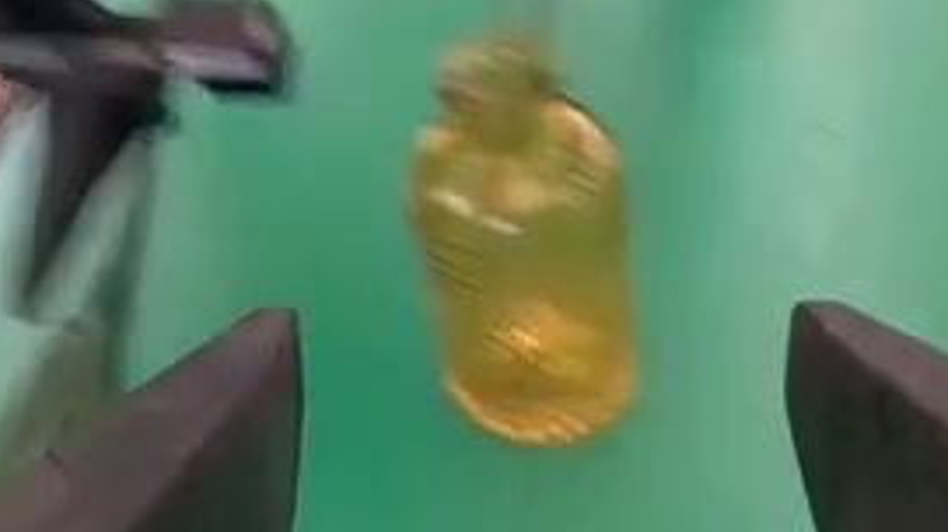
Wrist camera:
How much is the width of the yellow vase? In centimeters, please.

6.0 centimeters

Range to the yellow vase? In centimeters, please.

30.8 centimeters

